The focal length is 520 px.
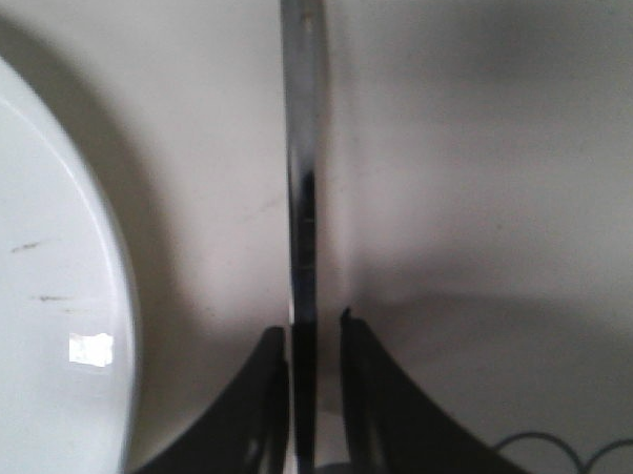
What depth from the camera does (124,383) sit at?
0.129 metres

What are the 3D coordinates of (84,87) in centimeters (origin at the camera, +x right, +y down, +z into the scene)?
(-6.1, -3.9, 13.4)

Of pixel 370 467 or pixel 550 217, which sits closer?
pixel 370 467

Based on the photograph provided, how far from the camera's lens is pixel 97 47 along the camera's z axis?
134 millimetres

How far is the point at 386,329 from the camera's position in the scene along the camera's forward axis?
12.9 centimetres

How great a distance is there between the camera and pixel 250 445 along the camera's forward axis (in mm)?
71

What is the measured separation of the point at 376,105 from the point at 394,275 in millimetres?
42

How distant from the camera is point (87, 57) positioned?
5.27 inches

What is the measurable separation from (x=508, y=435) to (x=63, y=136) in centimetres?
12.7

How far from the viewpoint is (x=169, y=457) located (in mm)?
68

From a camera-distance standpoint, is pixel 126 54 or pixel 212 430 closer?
pixel 212 430

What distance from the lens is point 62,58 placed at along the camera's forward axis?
13.5 cm

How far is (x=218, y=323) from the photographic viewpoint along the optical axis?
13.4cm

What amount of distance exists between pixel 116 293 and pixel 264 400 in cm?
6.2

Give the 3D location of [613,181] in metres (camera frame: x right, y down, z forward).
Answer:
(0.068, -0.013, 0.121)

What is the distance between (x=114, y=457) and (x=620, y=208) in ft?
0.446

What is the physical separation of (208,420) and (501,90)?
0.319ft

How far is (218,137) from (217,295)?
41 mm

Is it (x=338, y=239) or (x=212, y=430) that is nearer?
(x=212, y=430)

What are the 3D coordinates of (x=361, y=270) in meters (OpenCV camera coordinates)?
(0.011, 0.008, 0.129)

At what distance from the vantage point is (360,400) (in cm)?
8.7
